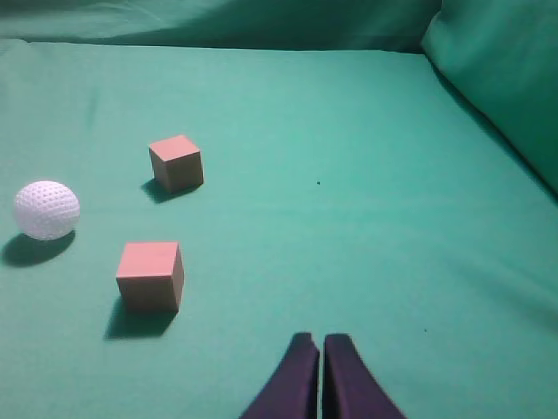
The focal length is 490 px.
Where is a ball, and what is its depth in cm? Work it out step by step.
Position in the image: (47, 209)
Edges: (46, 180), (46, 241)
Apparent size = 241 − 180 = 61 px
Physical size ≈ 4.1 cm
Depth = focal length × physical size / apparent size = 490 × 4.1 / 61 = 32.9 cm
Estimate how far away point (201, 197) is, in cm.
39.0
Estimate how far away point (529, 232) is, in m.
0.37
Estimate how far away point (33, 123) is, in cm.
47.2
